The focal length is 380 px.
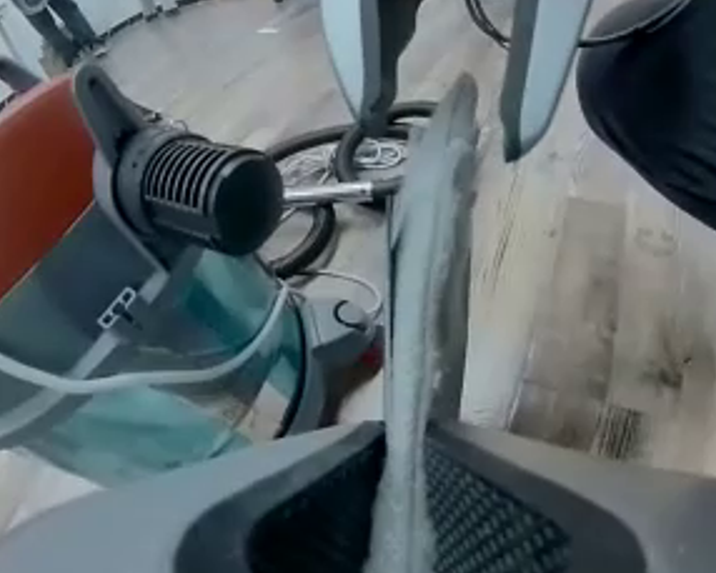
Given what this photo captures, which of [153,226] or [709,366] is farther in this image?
[709,366]

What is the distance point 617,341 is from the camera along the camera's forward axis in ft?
1.363

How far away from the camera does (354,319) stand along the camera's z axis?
17.65 inches

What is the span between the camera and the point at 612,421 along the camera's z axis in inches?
14.52

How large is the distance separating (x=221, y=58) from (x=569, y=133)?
1518 mm

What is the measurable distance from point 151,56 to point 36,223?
249.9 centimetres

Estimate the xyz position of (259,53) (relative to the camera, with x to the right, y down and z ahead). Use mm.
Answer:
(-429, -962, 1381)

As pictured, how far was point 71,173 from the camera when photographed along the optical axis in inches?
6.54

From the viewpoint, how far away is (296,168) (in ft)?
2.481

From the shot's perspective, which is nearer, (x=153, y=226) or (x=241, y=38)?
(x=153, y=226)

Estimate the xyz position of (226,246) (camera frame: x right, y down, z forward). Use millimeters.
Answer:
(-57, -17, 160)

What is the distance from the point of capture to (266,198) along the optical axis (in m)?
0.165

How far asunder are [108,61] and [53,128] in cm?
317.9

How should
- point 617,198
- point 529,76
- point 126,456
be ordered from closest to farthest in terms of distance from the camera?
point 529,76 → point 126,456 → point 617,198

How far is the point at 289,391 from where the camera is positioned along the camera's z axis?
1.254 feet

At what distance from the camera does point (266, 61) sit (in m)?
1.298

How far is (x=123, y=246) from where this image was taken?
0.628 ft

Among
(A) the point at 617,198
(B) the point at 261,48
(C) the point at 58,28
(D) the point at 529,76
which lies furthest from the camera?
(C) the point at 58,28

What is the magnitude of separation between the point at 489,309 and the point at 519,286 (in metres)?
0.056

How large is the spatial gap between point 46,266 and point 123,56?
3.051 meters

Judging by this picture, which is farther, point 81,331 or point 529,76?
point 81,331

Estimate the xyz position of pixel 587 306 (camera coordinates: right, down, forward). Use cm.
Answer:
(30.3, 3.3, 45.5)

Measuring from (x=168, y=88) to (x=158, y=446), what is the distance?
1640mm
